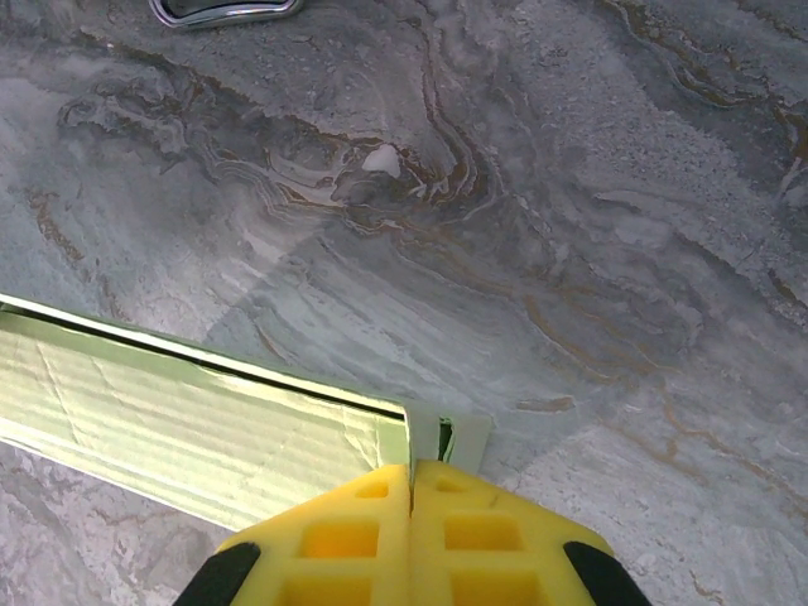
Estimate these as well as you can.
From the tips of the fingers, how far forward along the approach axis is the metal handle? No need to be exact. 28 cm.
Looking at the image, how far left or right of the fingertips is the metal handle? No need to be exact. Left 14 cm.
Am I supposed to move up or down in my camera frame to point at the metal handle? Up.
